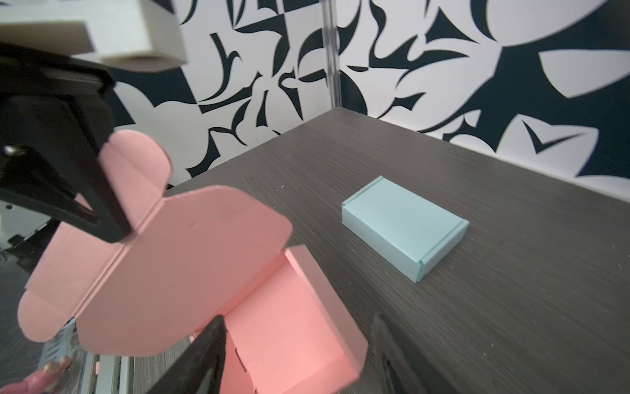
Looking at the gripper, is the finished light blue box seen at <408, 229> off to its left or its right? right
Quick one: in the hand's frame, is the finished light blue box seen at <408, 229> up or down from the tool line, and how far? 9.2 cm down
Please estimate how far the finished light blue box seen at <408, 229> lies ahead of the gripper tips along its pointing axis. 20.3 cm
